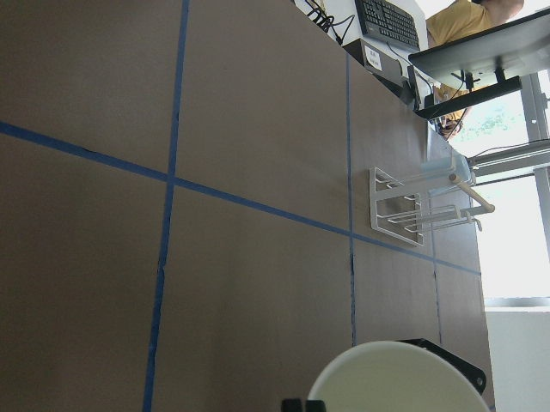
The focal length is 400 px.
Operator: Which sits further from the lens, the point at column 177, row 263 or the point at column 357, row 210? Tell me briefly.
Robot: Farther: the point at column 357, row 210
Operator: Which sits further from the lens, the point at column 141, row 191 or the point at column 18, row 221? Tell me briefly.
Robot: Farther: the point at column 141, row 191
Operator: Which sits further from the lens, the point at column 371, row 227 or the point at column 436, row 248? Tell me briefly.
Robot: Farther: the point at column 436, row 248
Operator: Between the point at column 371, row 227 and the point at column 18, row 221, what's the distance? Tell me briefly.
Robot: It comes to 62.8 cm.
